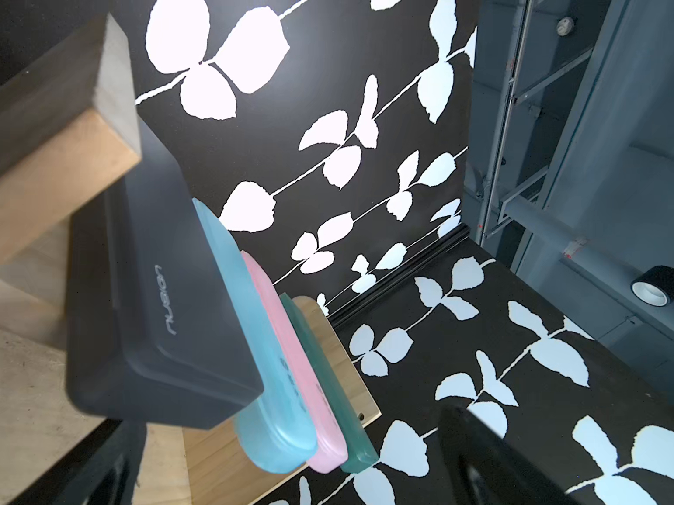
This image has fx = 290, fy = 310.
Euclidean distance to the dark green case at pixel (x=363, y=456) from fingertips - 0.227 m
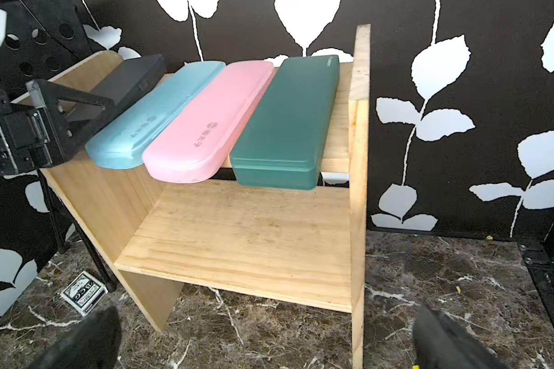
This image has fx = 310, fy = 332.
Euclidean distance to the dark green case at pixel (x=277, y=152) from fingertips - 0.150 m
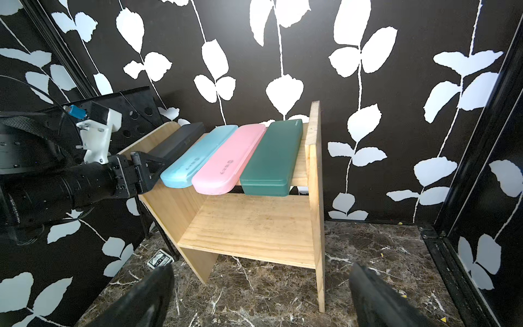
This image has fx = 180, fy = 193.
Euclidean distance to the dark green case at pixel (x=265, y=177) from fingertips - 0.157 m
